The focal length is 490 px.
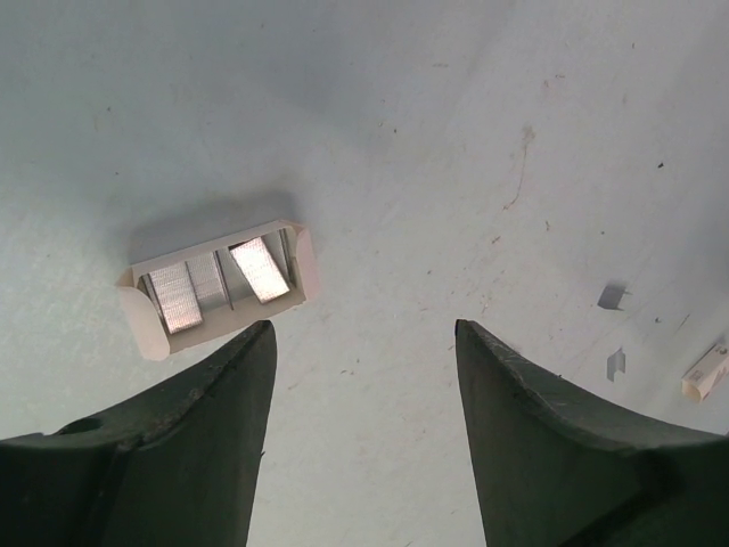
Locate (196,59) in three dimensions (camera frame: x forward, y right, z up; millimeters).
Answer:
(148, -51, 65)

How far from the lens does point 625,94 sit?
0.254m

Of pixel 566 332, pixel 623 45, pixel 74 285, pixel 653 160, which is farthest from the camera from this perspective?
pixel 566 332

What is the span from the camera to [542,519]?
0.245 ft

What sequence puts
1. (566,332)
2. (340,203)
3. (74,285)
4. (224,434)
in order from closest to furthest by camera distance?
(224,434), (74,285), (340,203), (566,332)

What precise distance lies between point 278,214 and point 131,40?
2.80 inches

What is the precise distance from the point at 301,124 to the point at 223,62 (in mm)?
33

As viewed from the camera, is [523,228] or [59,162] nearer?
[59,162]

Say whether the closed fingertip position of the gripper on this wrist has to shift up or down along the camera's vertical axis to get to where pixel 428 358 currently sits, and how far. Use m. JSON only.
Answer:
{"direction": "down", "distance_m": 0.027}

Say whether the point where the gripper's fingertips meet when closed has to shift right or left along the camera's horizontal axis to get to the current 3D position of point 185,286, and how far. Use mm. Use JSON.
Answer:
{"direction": "left", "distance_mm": 62}

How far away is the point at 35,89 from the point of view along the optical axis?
0.132 m

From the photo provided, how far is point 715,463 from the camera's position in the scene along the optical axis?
42 millimetres

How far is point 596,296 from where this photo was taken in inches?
12.59

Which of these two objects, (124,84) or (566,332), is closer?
(124,84)

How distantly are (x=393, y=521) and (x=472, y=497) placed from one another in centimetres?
7.0

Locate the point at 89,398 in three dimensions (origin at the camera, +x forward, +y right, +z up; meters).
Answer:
(0.174, -0.098, -0.045)

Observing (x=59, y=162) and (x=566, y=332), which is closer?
(x=59, y=162)

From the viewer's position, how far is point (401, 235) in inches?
8.50

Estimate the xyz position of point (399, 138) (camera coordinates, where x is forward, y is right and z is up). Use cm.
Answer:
(19.6, 1.4, 5.4)

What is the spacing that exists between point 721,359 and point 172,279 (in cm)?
50.0

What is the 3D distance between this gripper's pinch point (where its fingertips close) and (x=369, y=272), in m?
0.069

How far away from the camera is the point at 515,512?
3.49 inches

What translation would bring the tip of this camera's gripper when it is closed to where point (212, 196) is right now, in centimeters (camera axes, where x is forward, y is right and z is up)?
(1.8, -5.2, 4.5)

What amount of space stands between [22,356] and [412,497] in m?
0.234

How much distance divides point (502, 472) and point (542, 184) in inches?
7.30

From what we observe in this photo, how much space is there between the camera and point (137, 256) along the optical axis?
0.535ft

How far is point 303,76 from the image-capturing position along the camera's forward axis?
0.547ft
